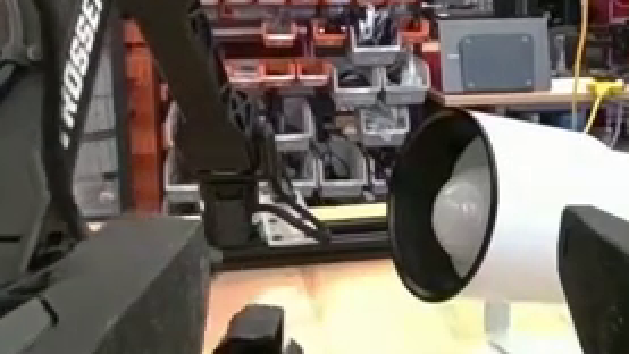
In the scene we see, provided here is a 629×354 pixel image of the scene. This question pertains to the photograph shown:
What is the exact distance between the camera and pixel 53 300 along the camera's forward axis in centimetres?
7.6

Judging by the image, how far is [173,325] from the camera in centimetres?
8.8

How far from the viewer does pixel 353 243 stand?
709mm

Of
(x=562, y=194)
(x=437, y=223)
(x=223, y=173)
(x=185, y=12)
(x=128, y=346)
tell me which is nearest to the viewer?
(x=128, y=346)

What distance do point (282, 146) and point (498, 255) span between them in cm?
196.4

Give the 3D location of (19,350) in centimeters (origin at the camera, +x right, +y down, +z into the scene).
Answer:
(-2.6, 1.5, 6.5)

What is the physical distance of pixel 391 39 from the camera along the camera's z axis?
229.1cm

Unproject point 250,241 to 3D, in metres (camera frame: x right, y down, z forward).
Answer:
(-0.060, 0.060, 0.703)

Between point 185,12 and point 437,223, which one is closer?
point 437,223

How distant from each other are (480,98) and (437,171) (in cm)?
188.1

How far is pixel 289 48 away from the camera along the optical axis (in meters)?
2.301

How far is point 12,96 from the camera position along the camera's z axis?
0.970 ft

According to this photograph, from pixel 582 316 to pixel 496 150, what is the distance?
0.925ft

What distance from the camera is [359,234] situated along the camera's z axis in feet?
2.372

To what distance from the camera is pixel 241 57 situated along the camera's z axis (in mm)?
2309

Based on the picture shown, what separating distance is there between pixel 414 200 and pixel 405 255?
35 millimetres

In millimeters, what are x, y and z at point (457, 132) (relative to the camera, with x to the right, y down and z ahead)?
(88, -28, 449)

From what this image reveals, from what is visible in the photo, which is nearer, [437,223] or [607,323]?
[607,323]

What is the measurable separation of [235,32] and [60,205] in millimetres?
2058

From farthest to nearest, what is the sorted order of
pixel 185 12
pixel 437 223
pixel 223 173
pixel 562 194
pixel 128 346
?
pixel 223 173
pixel 185 12
pixel 437 223
pixel 562 194
pixel 128 346

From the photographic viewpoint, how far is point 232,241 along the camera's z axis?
694 mm

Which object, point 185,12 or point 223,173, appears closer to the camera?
point 185,12

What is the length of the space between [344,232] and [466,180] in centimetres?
31.3
